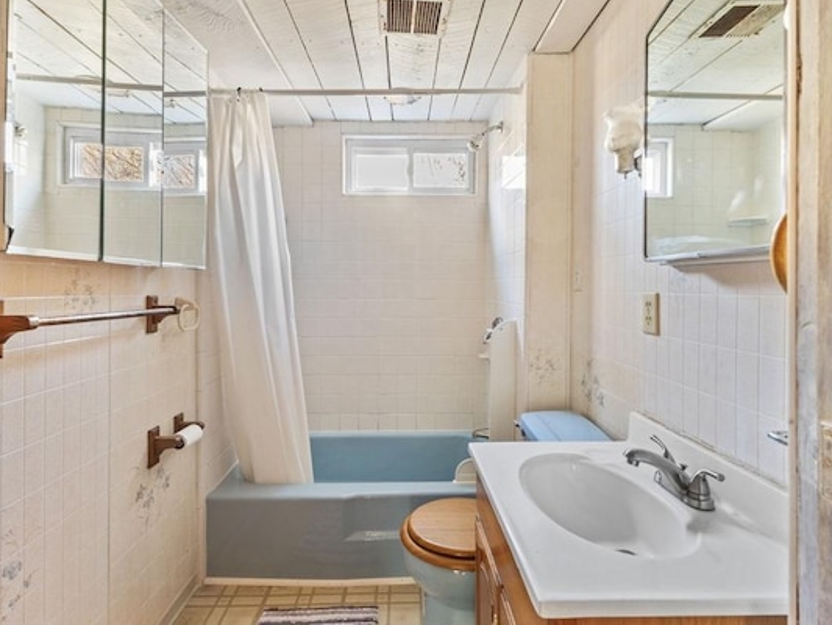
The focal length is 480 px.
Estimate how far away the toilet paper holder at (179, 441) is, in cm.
163.0
